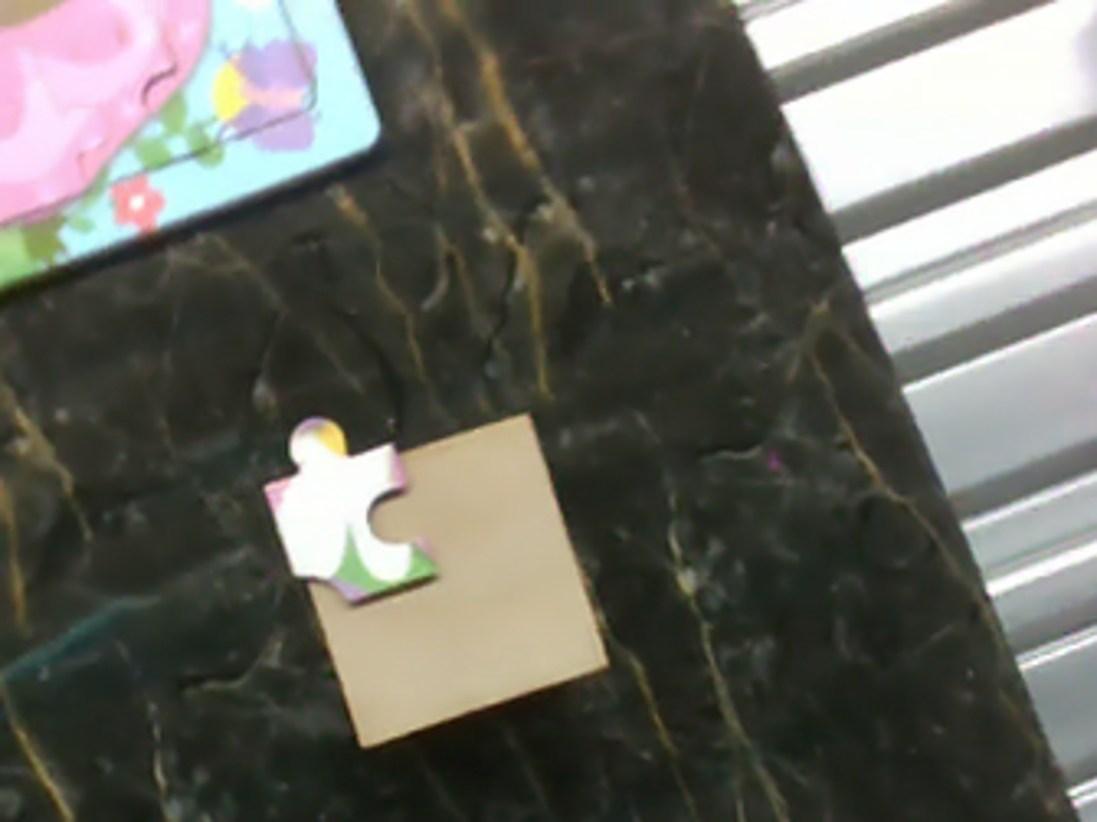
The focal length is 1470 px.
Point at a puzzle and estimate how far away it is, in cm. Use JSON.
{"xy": [322, 502], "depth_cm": 31.7}
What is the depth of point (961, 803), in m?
0.392
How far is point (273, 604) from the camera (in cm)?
38.0
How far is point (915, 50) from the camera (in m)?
0.384
